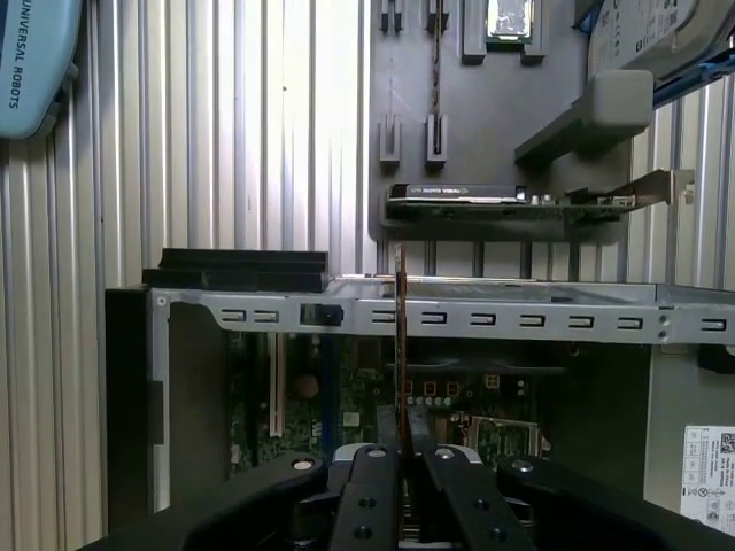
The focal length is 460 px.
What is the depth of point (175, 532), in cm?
8.1
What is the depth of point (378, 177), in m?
0.365
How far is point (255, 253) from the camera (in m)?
0.239
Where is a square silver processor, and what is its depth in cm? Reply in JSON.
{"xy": [509, 16], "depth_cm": 34.3}
